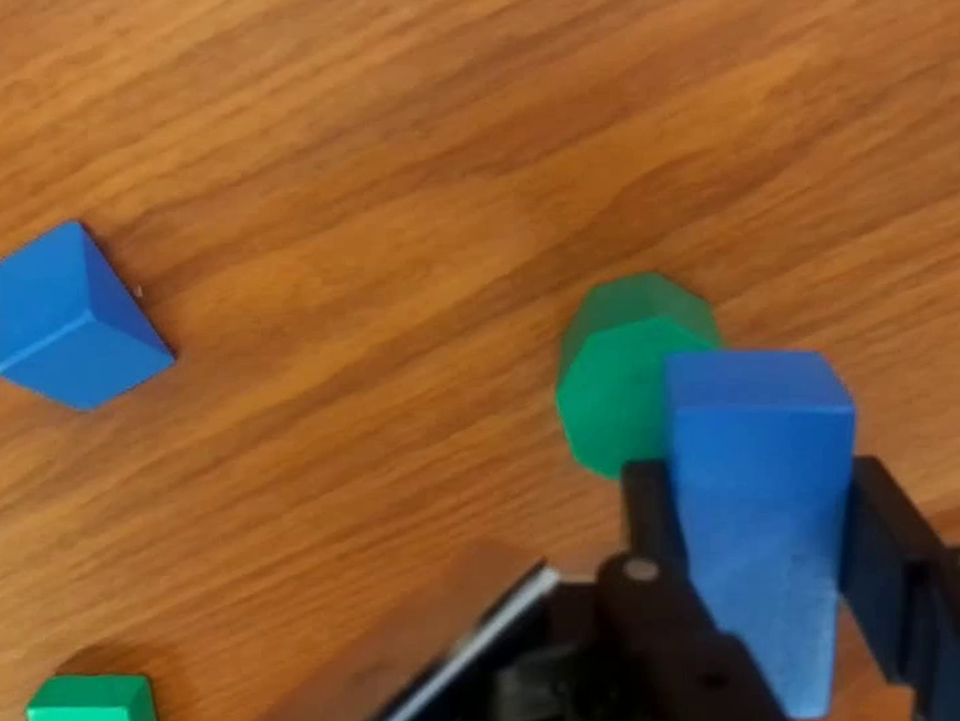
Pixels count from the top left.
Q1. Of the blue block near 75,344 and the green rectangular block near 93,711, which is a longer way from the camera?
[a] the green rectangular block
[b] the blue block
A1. a

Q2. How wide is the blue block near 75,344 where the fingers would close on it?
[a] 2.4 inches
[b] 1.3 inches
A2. b

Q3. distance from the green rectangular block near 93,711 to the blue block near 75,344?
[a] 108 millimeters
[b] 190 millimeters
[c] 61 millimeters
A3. a

